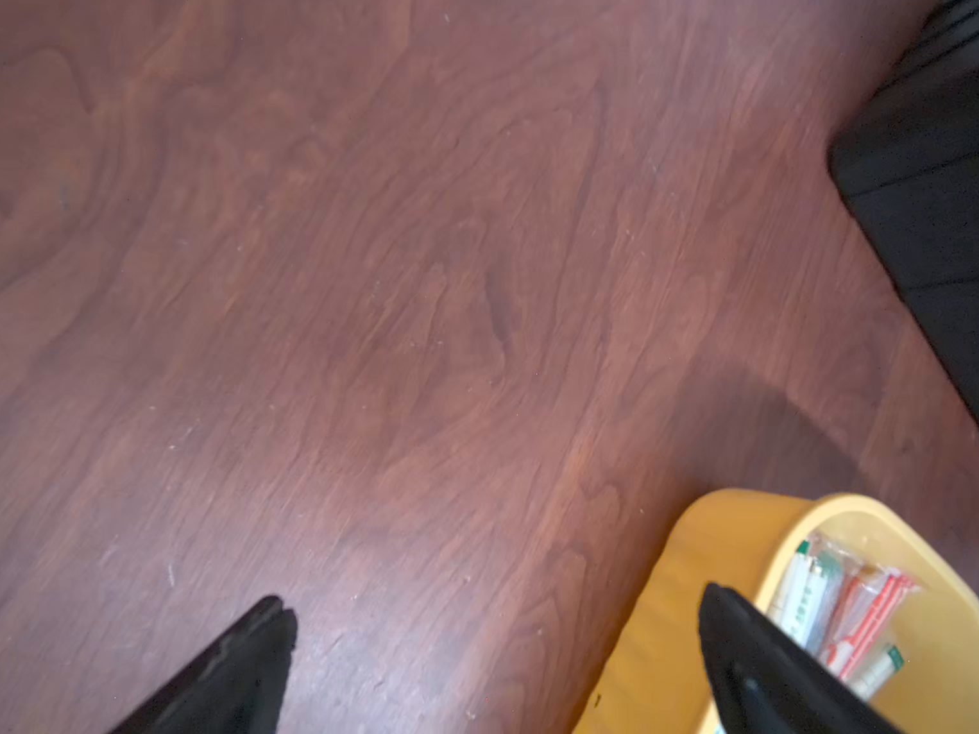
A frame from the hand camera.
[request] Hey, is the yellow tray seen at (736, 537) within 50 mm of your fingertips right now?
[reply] No
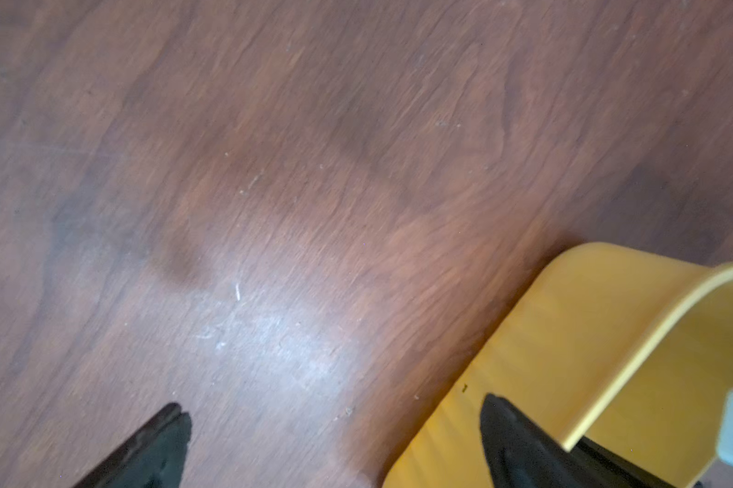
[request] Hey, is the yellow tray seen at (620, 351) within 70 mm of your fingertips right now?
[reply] No
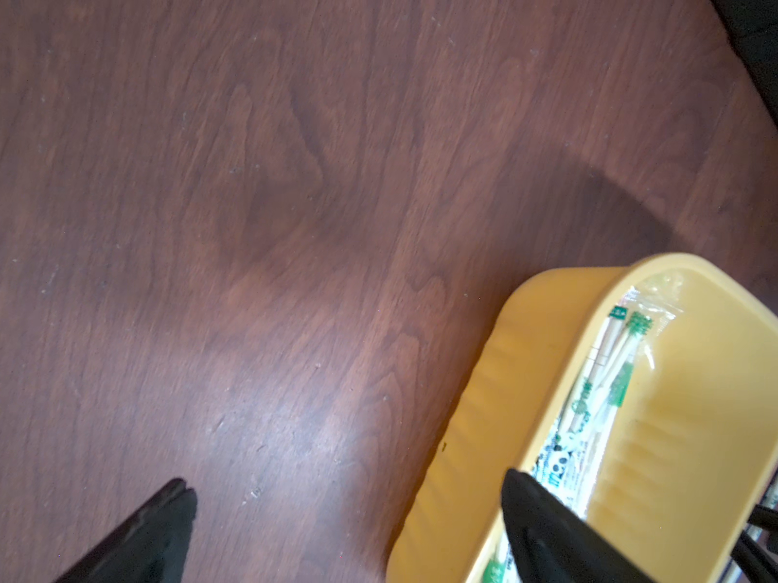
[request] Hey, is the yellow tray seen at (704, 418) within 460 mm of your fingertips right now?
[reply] Yes
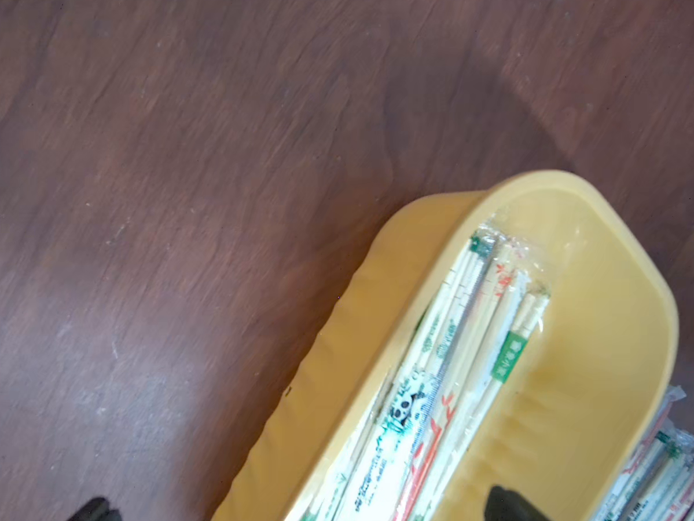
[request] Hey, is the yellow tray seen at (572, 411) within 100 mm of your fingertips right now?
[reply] No
